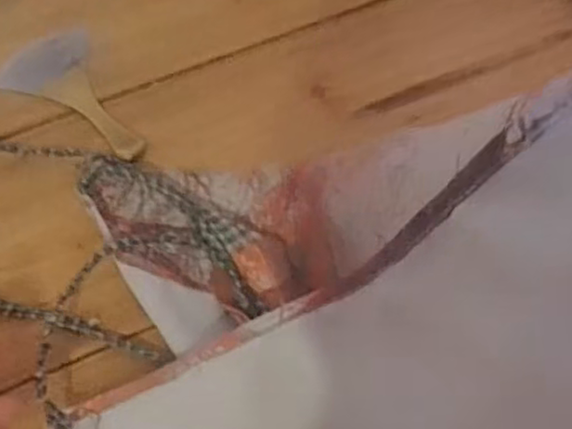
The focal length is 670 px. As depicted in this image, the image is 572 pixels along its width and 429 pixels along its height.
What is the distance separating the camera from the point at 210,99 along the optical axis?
53.7 centimetres

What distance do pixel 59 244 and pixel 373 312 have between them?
23.4 cm

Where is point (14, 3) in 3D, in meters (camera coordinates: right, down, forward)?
(-0.230, -0.180, 0.546)

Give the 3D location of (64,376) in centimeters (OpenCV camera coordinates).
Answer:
(-14.6, 10.7, 41.5)

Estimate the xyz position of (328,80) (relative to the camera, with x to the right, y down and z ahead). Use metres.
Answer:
(0.028, -0.104, 0.560)

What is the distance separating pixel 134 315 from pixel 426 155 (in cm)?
22.0

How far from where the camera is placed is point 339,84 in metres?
0.560

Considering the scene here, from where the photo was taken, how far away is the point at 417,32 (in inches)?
23.59

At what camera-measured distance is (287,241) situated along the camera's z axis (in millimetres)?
471

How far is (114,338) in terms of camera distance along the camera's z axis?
1.403 feet

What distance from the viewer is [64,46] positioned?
0.536m

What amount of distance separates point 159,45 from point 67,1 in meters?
0.091

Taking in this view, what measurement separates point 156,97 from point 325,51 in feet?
0.472

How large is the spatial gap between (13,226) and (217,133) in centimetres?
17.2

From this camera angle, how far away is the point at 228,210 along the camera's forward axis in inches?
19.41

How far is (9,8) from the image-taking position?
21.35 inches

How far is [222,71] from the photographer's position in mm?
552

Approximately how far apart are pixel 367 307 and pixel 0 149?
29.5 centimetres
